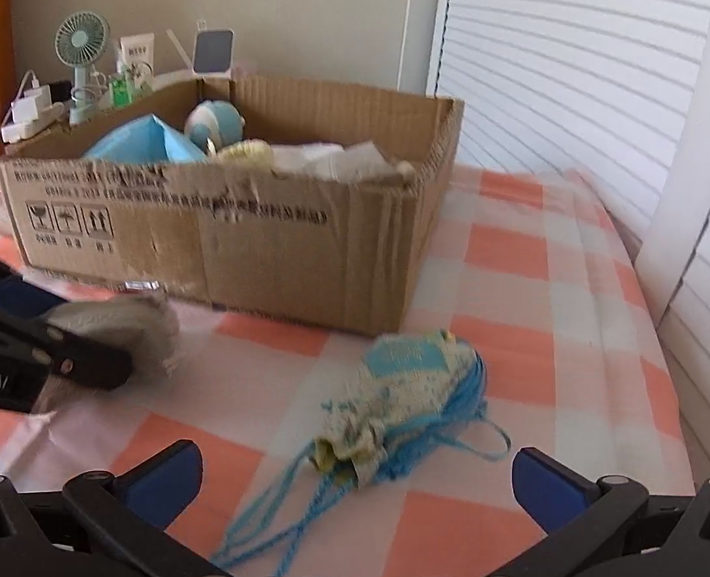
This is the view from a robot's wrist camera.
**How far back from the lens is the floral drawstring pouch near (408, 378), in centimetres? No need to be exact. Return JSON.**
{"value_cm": 17}

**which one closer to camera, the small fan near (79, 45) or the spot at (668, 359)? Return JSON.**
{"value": "spot at (668, 359)"}

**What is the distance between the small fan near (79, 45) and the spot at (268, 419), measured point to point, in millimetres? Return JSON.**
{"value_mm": 795}

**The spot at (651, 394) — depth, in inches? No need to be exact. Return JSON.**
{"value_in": 8}

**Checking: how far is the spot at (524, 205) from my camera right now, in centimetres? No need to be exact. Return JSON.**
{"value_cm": 37}

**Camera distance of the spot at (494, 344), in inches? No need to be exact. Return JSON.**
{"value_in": 9}

